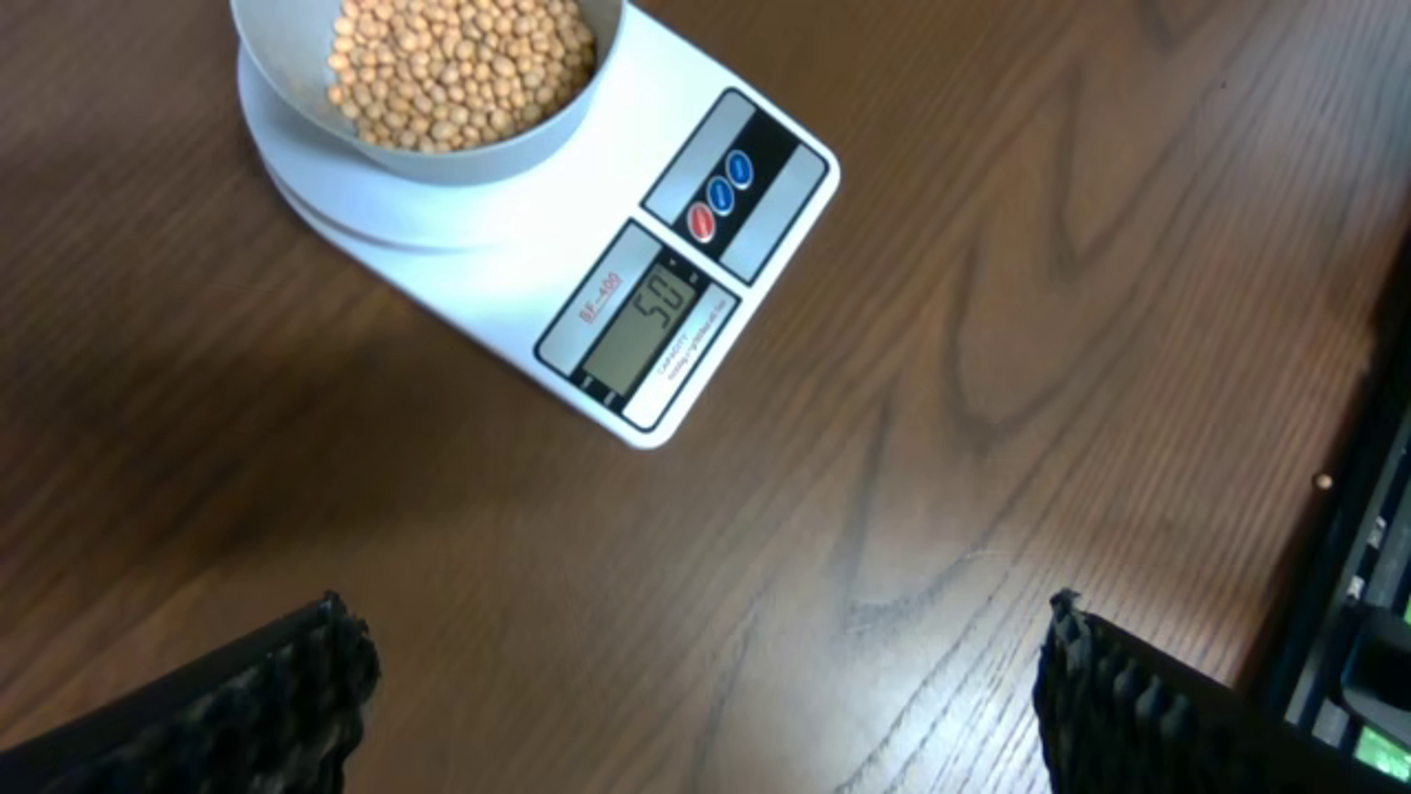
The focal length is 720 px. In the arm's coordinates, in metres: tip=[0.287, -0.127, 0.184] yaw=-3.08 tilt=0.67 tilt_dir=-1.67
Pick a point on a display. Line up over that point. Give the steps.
Display: at (658, 305)
Where the gripper would land: (648, 583)
Error right in the image ≈ 0.001 m
Error up in the image ≈ 0.106 m
Image right, in the arm's axes = (cos(yaw), sin(yaw)) = (cos(-3.08), sin(-3.08)) = (-0.998, -0.062)
Image up, in the arm's axes = (-sin(yaw), cos(yaw)) = (0.062, -0.998)
Move = error right × image right + error up × image up = 0.001 × (-0.998, -0.062) + 0.106 × (0.062, -0.998) = (0.006, -0.106) m
Target = tip + move = (0.287, -0.127) + (0.006, -0.106) = (0.293, -0.233) m
Length of the move = √(0.006² + (-0.106)²) = 0.106 m
Lined up to begin with (within 0.02 m)? 0.106 ≥ 0.02, so no
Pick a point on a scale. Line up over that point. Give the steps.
Scale: at (600, 263)
Where the gripper would land: (648, 583)
Error right in the image ≈ -0.023 m
Error up in the image ≈ 0.121 m
Image right, in the arm's axes = (cos(yaw), sin(yaw)) = (cos(-3.08), sin(-3.08)) = (-0.998, -0.062)
Image up, in the arm's axes = (-sin(yaw), cos(yaw)) = (0.062, -0.998)
Move = error right × image right + error up × image up = -0.023 × (-0.998, -0.062) + 0.121 × (0.062, -0.998) = (0.030, -0.119) m
Target = tip + move = (0.287, -0.127) + (0.030, -0.119) = (0.317, -0.246) m
Length of the move = √(0.030² + (-0.119)²) = 0.123 m
Lined up to begin with (within 0.02 m)? 0.123 ≥ 0.02, so no
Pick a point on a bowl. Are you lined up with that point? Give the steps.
Bowl: at (292, 62)
Where the gripper would land: (648, 583)
Error right in the image ≈ -0.122 m
Error up in the image ≈ 0.165 m
Image right, in the arm's axes = (cos(yaw), sin(yaw)) = (cos(-3.08), sin(-3.08)) = (-0.998, -0.062)
Image up, in the arm's axes = (-sin(yaw), cos(yaw)) = (0.062, -0.998)
Move = error right × image right + error up × image up = -0.122 × (-0.998, -0.062) + 0.165 × (0.062, -0.998) = (0.132, -0.157) m
Target = tip + move = (0.287, -0.127) + (0.132, -0.157) = (0.419, -0.284) m
Length of the move = √(0.132² + (-0.157)²) = 0.205 m
Lined up (within 0.02 m)? 0.205 ≥ 0.02, so no
